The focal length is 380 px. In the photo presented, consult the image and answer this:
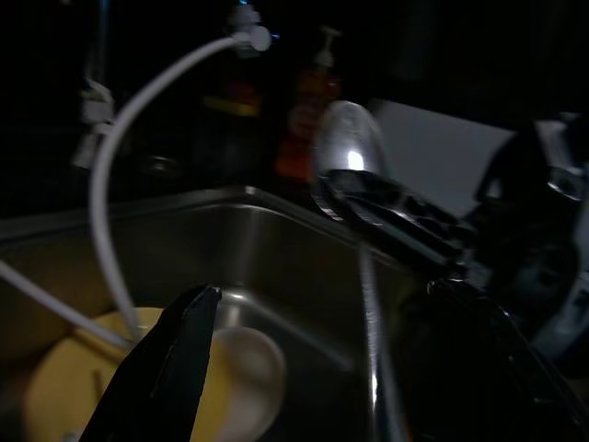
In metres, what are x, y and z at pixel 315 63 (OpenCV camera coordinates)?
(0.029, -0.267, 0.634)

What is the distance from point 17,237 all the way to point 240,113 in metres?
0.346

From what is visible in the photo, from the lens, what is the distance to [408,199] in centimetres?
14.3

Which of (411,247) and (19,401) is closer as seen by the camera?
(411,247)

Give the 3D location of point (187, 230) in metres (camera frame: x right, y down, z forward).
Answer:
(-0.156, 0.015, 0.525)

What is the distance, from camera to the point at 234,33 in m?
0.460

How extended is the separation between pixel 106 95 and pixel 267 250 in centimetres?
31.5

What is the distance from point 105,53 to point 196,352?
428mm

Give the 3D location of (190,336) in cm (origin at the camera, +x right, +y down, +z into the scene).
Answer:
(-2.5, 2.7, 8.7)

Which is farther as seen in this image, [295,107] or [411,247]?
[295,107]

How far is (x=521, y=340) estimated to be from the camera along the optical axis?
7.6cm

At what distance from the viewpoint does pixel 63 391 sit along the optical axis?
385 millimetres

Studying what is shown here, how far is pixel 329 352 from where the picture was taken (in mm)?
576

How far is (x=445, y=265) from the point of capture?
0.134 meters

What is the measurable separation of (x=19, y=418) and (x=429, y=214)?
434mm

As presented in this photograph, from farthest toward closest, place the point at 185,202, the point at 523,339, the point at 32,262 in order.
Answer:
the point at 185,202 → the point at 32,262 → the point at 523,339

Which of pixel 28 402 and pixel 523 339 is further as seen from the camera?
pixel 28 402

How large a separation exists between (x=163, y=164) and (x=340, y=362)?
0.394 m

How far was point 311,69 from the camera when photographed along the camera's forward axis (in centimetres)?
63.3

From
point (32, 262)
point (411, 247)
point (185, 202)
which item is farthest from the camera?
point (185, 202)

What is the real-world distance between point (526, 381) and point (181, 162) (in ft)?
1.854

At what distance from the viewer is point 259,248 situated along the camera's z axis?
604mm

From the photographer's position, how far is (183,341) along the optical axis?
0.083 meters
